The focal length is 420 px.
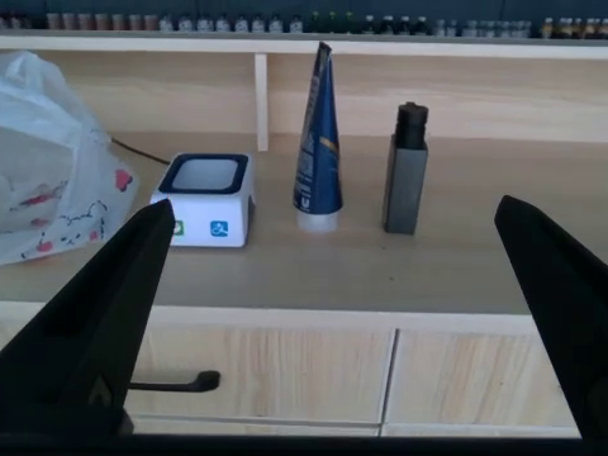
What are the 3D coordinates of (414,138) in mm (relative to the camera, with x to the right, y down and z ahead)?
(108, -87, 400)

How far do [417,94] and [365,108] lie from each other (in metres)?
0.09

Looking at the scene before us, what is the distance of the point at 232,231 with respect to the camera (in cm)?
41.3

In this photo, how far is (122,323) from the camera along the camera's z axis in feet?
0.28

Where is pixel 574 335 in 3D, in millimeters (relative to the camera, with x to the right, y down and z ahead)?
(58, 23, 87)

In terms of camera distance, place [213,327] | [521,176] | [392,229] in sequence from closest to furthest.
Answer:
[213,327], [392,229], [521,176]

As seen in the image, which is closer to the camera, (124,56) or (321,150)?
(321,150)

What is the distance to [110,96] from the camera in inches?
29.05

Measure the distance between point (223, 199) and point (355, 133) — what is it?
38.2 cm

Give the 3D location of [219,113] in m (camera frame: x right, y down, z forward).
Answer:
(-0.149, -0.204, 0.735)

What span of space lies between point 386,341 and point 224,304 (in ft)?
0.46

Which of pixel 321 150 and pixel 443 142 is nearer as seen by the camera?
pixel 321 150

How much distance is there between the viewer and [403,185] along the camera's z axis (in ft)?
1.39

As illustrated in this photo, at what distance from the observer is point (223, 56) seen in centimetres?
67.7

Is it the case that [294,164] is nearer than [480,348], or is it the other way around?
[480,348]

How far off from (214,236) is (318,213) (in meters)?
0.11

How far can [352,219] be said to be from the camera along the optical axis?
482 millimetres

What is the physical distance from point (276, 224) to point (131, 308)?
0.38 metres

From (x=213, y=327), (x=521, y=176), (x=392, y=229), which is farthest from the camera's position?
(x=521, y=176)

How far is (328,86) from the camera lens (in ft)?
1.22

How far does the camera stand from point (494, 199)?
0.52 metres

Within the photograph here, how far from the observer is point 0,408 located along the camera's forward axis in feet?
0.20

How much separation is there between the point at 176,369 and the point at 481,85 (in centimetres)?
59.5
